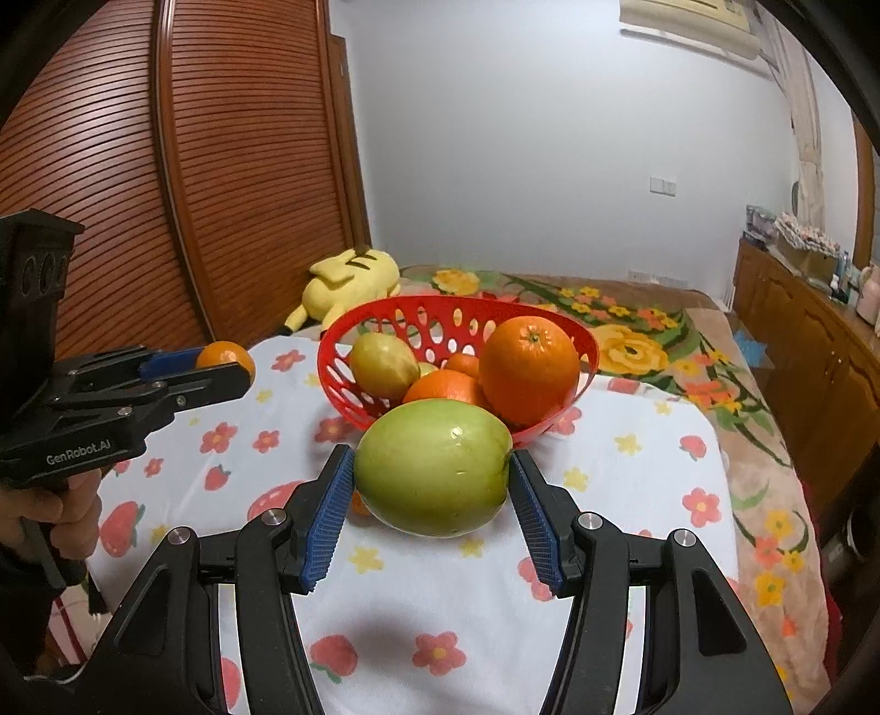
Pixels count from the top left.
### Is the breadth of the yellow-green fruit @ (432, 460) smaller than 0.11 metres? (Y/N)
Y.

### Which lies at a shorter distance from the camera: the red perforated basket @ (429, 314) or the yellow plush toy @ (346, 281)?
red perforated basket

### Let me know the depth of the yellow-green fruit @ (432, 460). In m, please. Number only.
0.097

